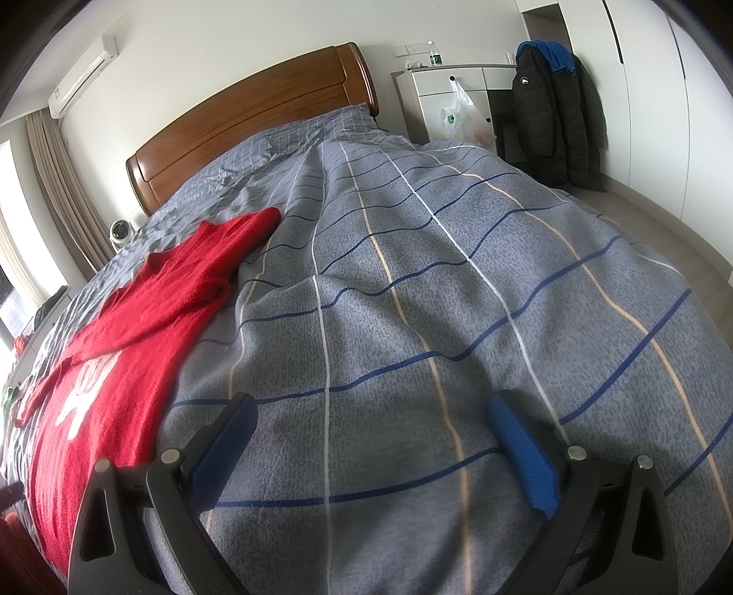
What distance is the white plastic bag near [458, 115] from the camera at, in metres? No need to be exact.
Its depth is about 1.10 metres.
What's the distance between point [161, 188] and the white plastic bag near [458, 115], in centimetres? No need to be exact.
approx 191 centimetres
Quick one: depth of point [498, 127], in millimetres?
Somewhere near 1204 millimetres.
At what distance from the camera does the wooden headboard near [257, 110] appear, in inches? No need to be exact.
The wooden headboard near [257, 110] sits about 49 inches away.
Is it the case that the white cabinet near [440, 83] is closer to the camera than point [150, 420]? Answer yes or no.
No
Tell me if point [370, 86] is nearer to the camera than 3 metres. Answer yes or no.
Yes
